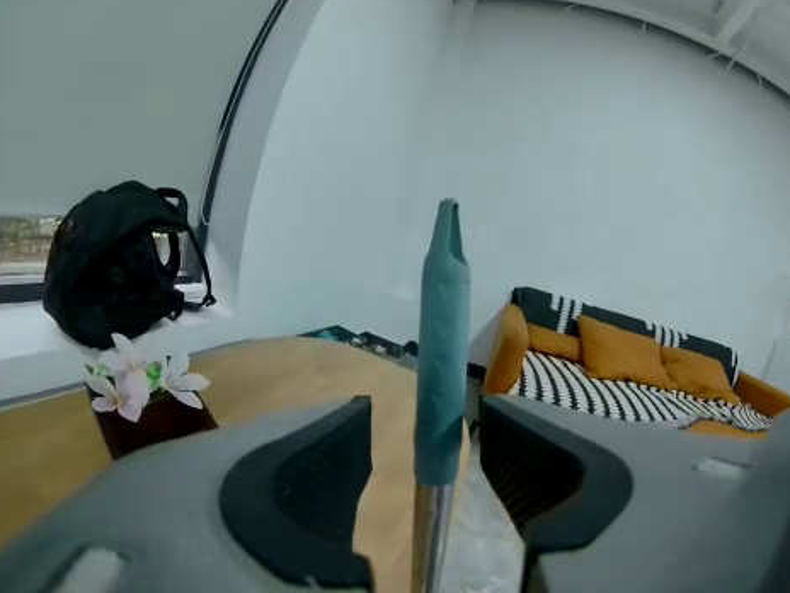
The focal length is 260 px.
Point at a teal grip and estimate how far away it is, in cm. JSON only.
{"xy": [446, 275], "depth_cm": 9.4}
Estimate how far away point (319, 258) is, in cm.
101.7
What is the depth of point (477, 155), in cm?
147.2
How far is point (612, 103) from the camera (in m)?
1.202
